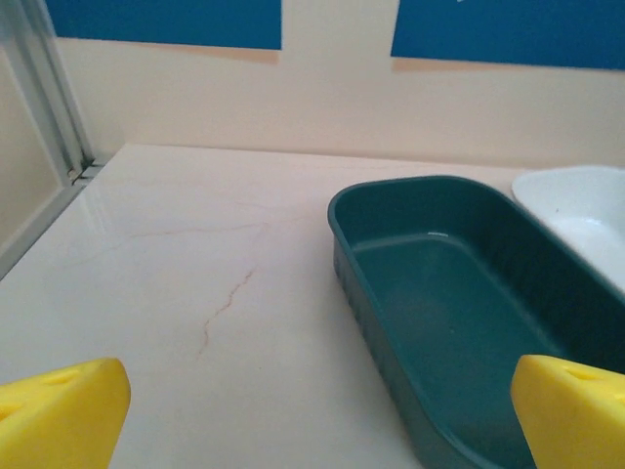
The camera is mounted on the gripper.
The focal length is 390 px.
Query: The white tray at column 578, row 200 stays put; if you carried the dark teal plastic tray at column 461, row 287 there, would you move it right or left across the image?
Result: right
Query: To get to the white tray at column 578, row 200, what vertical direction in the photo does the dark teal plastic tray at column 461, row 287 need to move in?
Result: up
